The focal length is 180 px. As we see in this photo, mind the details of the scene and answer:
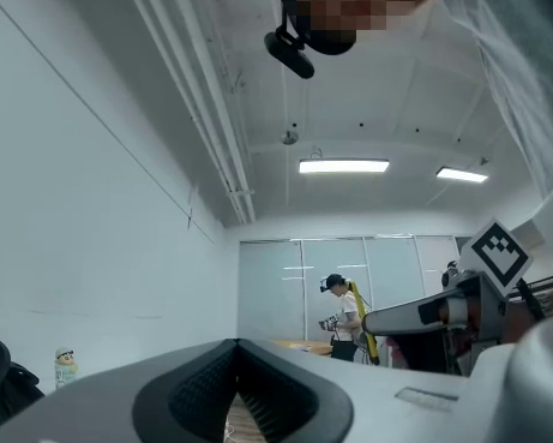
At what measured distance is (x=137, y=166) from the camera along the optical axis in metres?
1.079

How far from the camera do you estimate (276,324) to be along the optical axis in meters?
2.427

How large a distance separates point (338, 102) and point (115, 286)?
127.29 inches

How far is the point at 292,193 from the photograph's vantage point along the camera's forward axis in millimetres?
3558

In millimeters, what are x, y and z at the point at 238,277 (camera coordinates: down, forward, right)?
(904, 2753, -598)

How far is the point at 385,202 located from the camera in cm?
353.3

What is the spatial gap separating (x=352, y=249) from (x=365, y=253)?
240mm

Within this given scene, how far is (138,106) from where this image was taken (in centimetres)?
108.6

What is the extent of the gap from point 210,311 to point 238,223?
5.390ft

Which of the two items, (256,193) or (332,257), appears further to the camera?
(256,193)

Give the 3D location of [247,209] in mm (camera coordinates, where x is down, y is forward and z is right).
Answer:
(-211, 3077, -483)

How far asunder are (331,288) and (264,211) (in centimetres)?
187.2

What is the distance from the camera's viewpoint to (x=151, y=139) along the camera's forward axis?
4.153 feet

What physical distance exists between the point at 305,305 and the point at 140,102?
10.147 ft

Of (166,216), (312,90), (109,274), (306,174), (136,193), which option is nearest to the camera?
(109,274)

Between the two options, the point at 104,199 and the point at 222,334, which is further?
the point at 222,334

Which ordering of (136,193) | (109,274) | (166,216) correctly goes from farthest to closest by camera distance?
(166,216) → (136,193) → (109,274)

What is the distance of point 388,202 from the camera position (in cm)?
353.5

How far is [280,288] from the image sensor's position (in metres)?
2.696

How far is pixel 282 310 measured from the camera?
2.533 metres

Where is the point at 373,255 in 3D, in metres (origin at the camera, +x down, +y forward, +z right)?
(0.520, 2.978, 1.656)

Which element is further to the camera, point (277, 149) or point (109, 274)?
point (277, 149)

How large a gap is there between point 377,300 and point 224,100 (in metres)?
3.237
